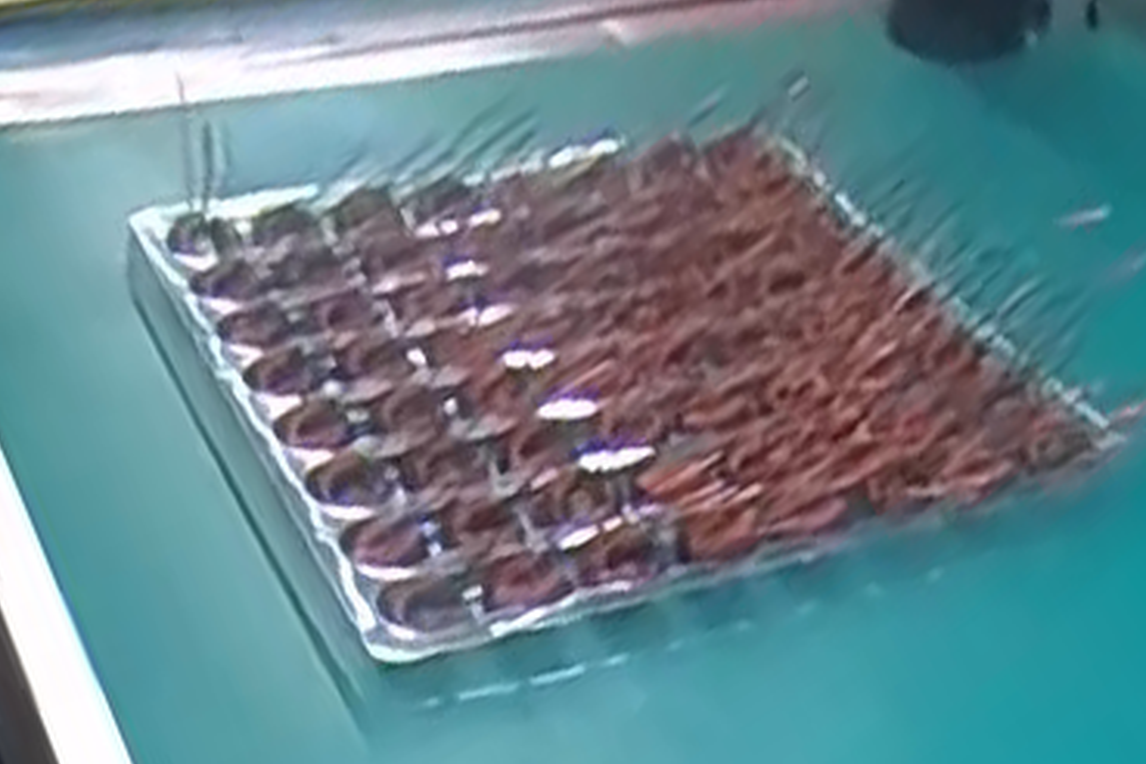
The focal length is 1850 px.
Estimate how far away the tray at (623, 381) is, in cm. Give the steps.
Endpoints: (194, 424), (1119, 430)
True size ≈ 34.7 cm
Size in pixels = sqrt((1119 - 194)^2 + (430 - 424)^2) = 925 px
Distance from the camera = focal length * true size / size in pixels = 1850 * 34.7 / 925 = 69.4 cm
